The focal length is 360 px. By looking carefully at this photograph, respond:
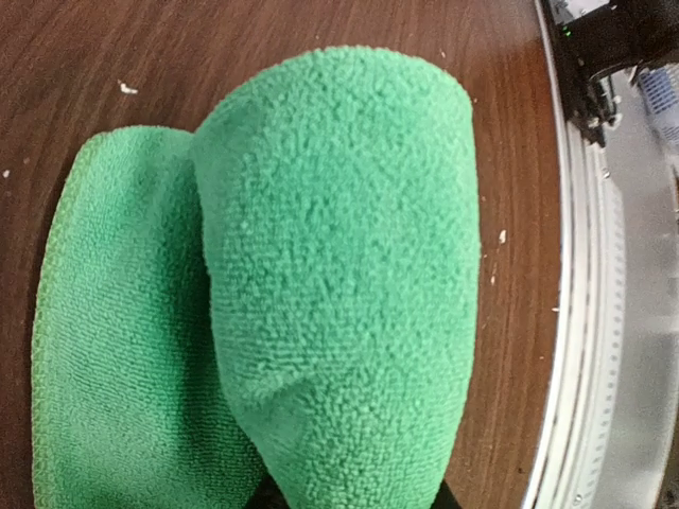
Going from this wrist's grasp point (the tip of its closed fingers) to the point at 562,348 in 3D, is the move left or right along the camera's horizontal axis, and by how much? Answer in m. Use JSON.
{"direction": "right", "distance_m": 0.136}

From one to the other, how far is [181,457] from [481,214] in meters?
0.158

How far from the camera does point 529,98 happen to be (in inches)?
8.22

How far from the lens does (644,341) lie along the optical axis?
0.295 m

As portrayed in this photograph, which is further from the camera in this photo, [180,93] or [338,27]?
[338,27]

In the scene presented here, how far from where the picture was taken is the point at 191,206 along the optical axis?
0.082 meters

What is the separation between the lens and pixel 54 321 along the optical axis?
0.223 feet

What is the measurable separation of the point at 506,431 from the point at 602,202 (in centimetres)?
21.2

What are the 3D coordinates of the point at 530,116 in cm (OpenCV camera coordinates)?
(12.3, -10.0, 20.5)

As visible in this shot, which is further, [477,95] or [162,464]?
[477,95]

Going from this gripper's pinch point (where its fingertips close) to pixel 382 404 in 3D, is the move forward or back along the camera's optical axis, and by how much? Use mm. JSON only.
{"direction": "back", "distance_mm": 40}

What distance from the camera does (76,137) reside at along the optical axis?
0.084 meters

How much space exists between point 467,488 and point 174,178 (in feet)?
0.595

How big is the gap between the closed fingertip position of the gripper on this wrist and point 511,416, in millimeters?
117

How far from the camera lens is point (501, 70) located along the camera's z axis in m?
0.195

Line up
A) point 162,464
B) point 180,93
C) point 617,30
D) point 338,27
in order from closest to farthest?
point 162,464 < point 180,93 < point 338,27 < point 617,30

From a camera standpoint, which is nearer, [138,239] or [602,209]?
[138,239]

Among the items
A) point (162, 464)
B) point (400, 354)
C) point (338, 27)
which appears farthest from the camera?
point (338, 27)

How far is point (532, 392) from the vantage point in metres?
0.178

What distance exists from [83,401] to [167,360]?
2.7 cm

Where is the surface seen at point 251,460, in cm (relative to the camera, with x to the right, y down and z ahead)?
(-2.5, 5.1, 8.2)

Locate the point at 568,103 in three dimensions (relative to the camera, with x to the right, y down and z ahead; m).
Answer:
(0.182, -0.134, 0.237)

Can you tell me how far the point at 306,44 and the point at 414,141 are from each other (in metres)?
0.103

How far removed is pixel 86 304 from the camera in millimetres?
71

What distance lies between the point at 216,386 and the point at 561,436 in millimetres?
227

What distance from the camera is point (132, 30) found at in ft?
0.302

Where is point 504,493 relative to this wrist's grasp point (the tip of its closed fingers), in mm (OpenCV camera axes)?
(88, 78, 69)
